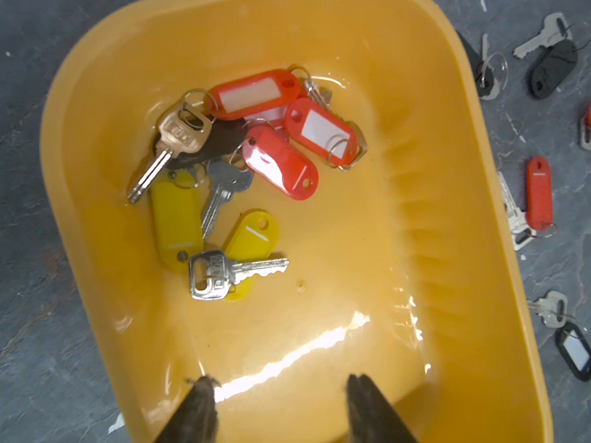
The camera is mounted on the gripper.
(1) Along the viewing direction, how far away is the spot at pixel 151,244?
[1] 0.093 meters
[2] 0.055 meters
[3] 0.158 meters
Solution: [3]
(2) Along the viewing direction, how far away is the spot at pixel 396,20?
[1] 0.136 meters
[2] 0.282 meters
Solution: [1]
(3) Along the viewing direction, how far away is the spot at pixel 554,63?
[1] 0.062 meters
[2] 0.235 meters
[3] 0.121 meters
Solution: [2]
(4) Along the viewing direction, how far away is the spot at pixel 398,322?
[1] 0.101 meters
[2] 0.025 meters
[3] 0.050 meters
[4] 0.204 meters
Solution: [4]
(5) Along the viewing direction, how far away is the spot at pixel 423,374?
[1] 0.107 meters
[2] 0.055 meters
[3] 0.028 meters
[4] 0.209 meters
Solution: [4]
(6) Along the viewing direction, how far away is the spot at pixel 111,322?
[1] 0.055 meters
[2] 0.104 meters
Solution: [2]
